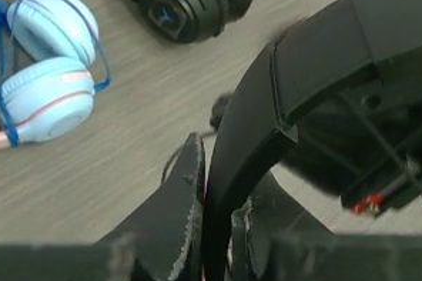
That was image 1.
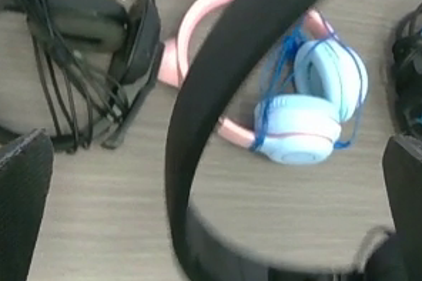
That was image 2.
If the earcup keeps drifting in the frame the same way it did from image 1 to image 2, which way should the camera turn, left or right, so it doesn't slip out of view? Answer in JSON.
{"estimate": "right"}
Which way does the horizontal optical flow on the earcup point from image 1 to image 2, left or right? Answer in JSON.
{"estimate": "right"}
